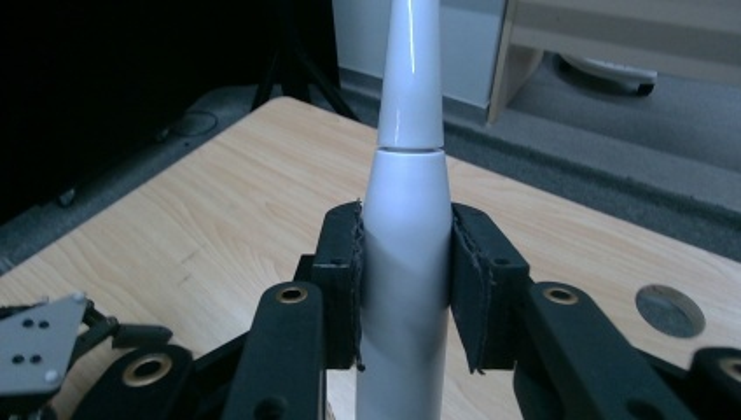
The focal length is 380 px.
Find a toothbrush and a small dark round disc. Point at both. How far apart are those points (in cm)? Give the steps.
Toothbrush: at (404, 217), depth ≈ 8.5 cm
Small dark round disc: at (668, 310), depth ≈ 31.9 cm
Difference in the image plane ≈ 25.9 cm
Depth difference = 31.9 - 8.5 = 23.4 cm
Total distance = √(difference in the image plane² + depth difference²) = √(25.9² + 23.4²) = 34.9 cm
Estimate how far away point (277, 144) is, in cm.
51.1
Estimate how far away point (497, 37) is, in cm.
125.5
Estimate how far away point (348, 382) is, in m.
0.295
